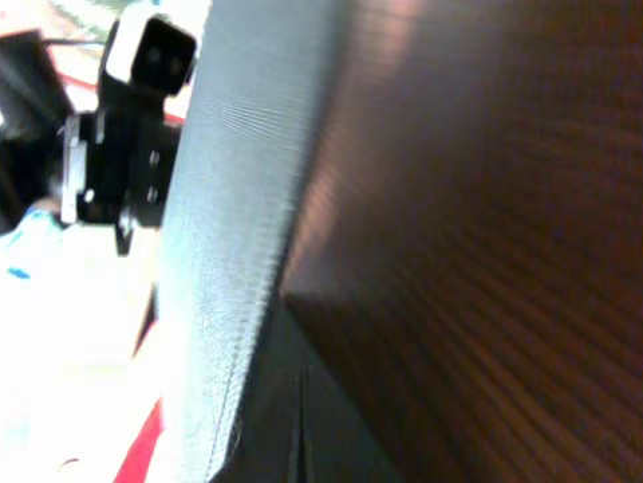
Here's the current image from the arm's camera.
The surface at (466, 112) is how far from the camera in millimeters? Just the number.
170
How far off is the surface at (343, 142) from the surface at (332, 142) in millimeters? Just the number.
13
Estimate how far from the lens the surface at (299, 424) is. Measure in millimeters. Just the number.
70
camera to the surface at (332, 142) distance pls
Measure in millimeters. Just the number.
259
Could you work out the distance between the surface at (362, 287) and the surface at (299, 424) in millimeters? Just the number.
133
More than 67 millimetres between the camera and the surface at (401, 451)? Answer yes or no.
Yes.
